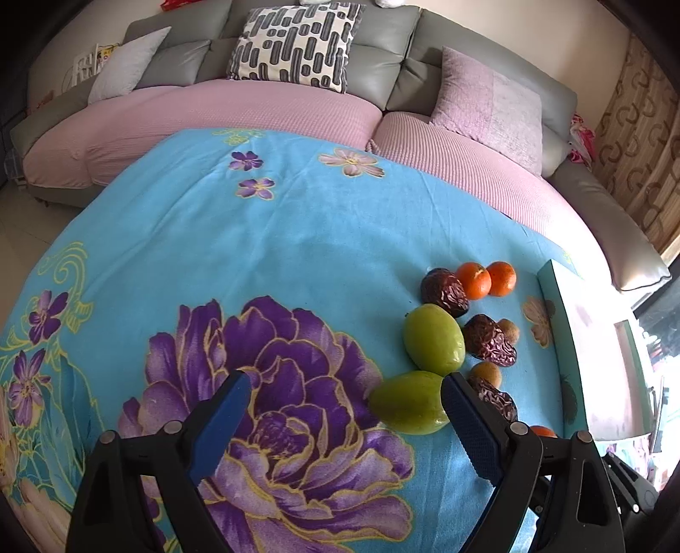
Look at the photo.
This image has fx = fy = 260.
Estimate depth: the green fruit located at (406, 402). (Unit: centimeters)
12.9 centimeters.

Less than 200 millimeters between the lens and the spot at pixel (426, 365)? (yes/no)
Yes.

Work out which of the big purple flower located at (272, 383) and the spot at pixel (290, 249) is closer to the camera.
The big purple flower located at (272, 383).

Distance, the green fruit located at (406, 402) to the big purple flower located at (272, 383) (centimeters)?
7.5 centimeters.

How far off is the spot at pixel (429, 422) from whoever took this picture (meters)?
0.127 meters.

